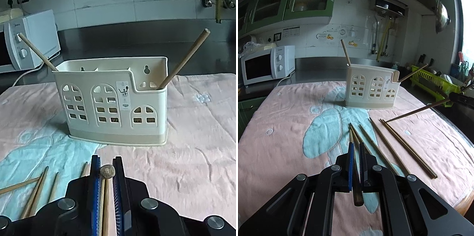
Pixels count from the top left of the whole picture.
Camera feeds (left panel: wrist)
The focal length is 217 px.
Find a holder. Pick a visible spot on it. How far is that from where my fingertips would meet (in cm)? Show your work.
Where the fingertips would meet: pixel (105, 168), depth ~ 12.9 cm
Holder: pixel (115, 97), depth ~ 34.5 cm
Forward = object depth - fingertip depth = 34.5 - 12.9 = 21.6 cm
Right of the fingertips ~ 1.8 cm
Down from the fingertips ~ -5.5 cm
Total distance = sqrt(forward**2 + right**2 + down**2) = sqrt(21.6**2 + 1.8**2 + (-5.5)**2) = 22.4 cm
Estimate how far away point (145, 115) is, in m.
0.349
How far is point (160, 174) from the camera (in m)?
0.314
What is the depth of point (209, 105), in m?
0.454
